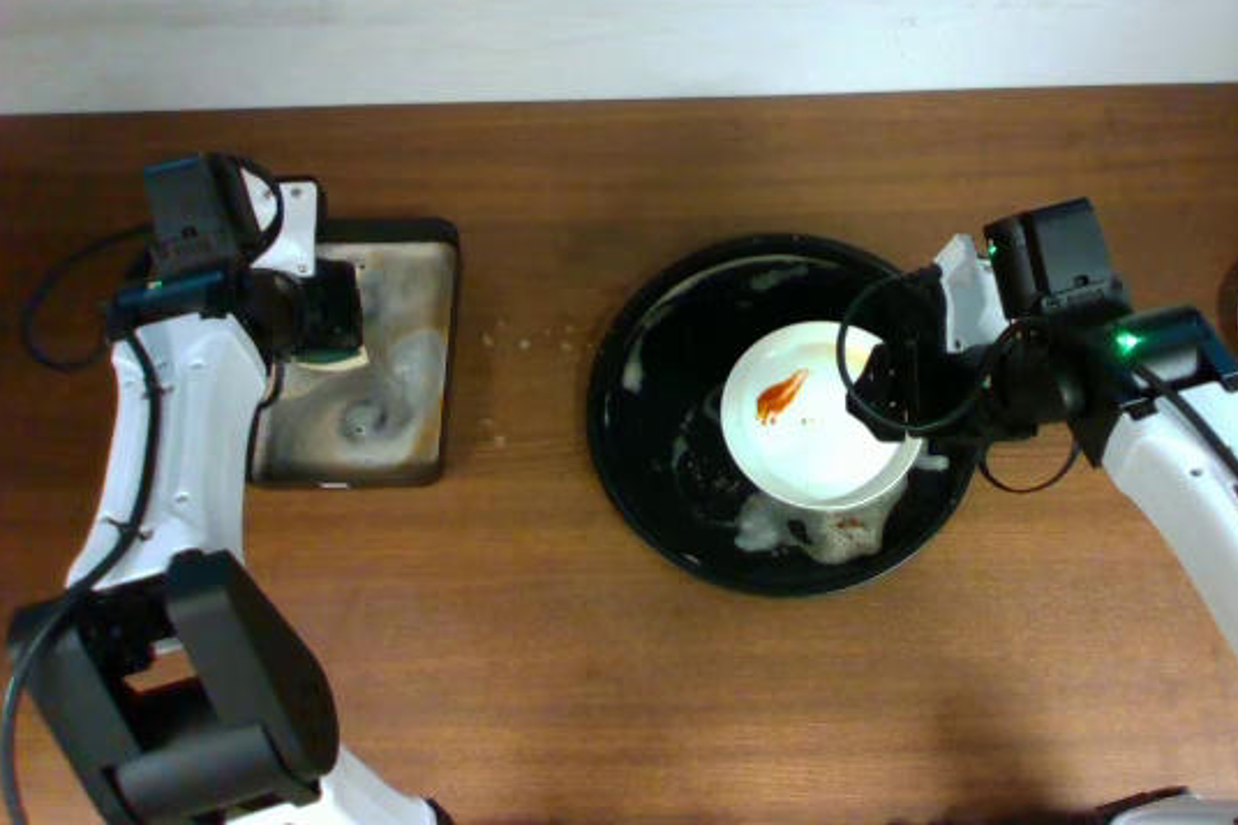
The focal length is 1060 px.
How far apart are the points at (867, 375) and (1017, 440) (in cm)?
11.1
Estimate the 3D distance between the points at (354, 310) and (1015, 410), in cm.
47.3
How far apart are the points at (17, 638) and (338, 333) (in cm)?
37.1
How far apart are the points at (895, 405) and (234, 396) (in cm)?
39.3
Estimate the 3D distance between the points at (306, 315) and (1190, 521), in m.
0.574
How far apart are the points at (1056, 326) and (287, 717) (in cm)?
43.3
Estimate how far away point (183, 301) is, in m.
0.580
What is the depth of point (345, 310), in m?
0.772
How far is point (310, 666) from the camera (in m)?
0.506
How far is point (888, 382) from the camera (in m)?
0.690
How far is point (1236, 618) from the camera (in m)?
0.472
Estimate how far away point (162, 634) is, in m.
0.478
